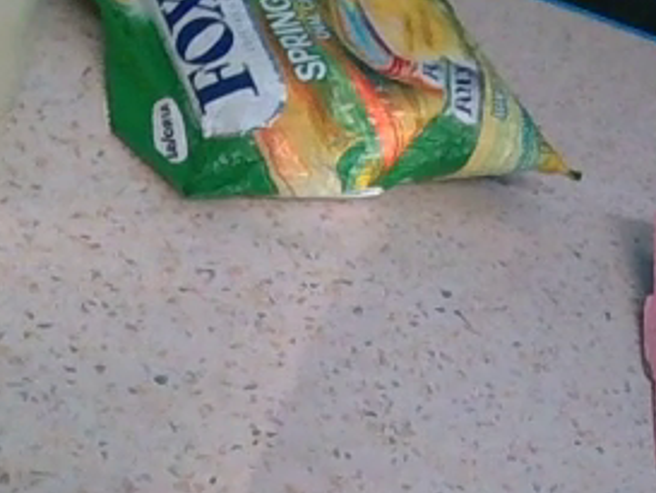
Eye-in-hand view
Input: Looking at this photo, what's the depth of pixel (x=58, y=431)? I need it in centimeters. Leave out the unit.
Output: 22.2
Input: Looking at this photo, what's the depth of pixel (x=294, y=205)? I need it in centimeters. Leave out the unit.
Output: 31.6
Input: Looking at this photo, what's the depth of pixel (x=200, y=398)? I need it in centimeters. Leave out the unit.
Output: 24.5
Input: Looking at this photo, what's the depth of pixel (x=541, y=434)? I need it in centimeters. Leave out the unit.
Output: 28.3
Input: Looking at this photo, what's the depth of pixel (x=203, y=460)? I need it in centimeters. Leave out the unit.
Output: 23.1
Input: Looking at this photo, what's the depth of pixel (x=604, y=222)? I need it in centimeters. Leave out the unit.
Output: 39.1
